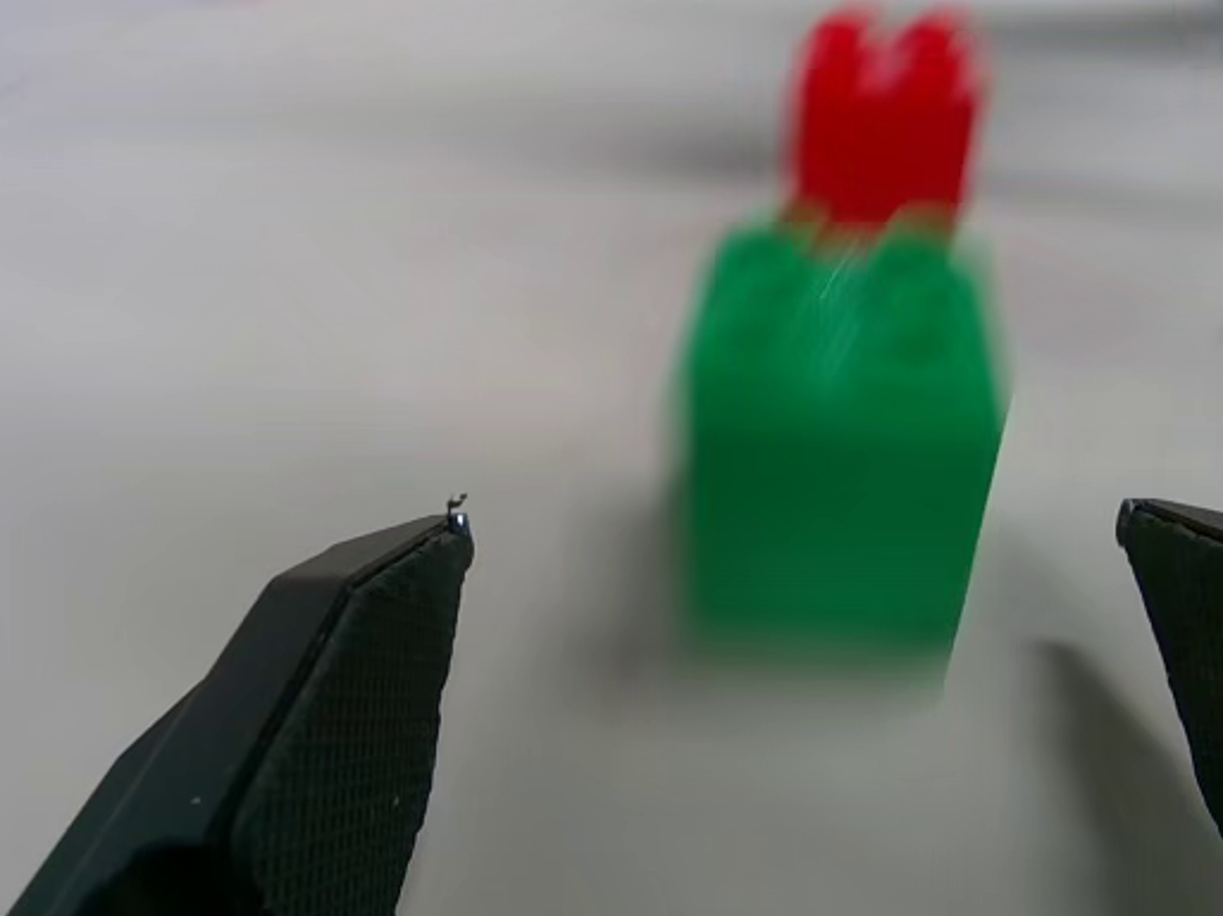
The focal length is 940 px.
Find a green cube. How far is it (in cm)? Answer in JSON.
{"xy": [845, 406], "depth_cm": 9.0}
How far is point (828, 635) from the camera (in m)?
0.108
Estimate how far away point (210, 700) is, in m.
0.062
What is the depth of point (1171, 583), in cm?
9.2
